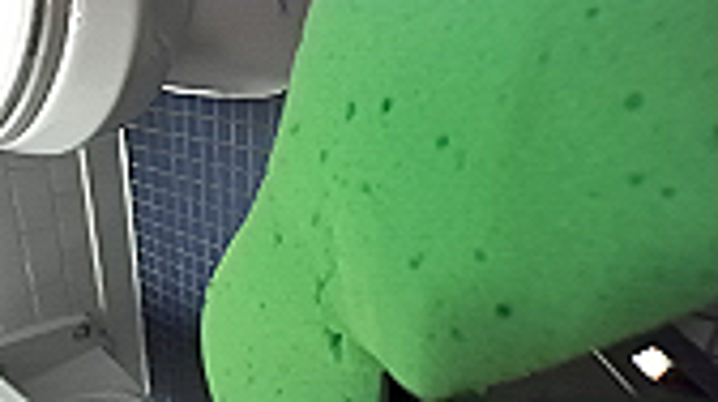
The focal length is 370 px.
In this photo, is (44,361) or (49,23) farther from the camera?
(44,361)

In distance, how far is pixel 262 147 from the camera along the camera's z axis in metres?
0.758

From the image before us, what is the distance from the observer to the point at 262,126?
0.744 meters

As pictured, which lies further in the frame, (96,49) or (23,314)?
(23,314)

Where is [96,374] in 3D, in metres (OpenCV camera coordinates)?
(-0.632, 0.425, 0.927)

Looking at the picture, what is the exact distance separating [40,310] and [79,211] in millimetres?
260

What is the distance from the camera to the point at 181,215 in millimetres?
938

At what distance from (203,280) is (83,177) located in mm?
395

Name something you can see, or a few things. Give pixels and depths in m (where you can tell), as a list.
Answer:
- sponge (480, 186)
- blue tiled floor (203, 186): 0.875 m

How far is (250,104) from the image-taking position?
0.748 metres

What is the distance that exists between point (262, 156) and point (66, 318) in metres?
0.713

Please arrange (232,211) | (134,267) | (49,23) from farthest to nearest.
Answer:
1. (134,267)
2. (232,211)
3. (49,23)

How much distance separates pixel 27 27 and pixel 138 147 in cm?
74.2

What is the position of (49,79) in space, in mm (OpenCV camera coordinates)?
(-256, -107, 316)

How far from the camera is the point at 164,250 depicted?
1007 mm

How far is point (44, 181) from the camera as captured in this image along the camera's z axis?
0.873 metres

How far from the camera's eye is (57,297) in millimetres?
947

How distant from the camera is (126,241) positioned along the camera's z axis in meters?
1.055
